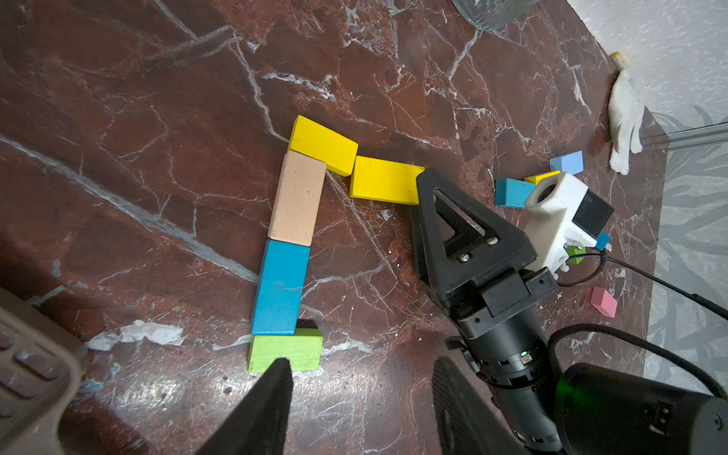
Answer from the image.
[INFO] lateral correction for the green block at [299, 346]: Left.
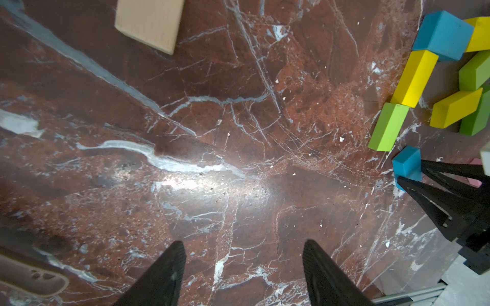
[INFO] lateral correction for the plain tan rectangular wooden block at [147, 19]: Left.
